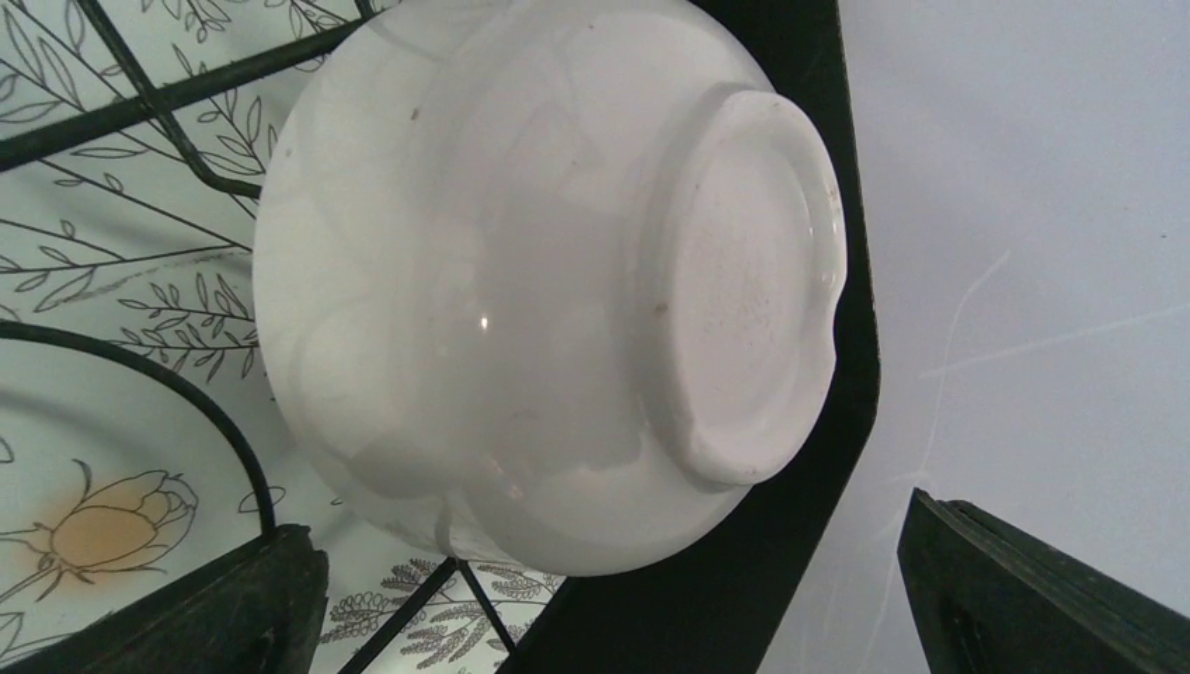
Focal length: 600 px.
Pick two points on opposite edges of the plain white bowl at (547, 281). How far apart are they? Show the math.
Actual size ≈ 9.6 cm
Opposite edges: (253, 287), (842, 287)
Apparent size = 842 - 253 = 589 px
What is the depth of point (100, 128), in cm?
9.2
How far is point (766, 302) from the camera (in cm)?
9.6
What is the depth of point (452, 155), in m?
0.07
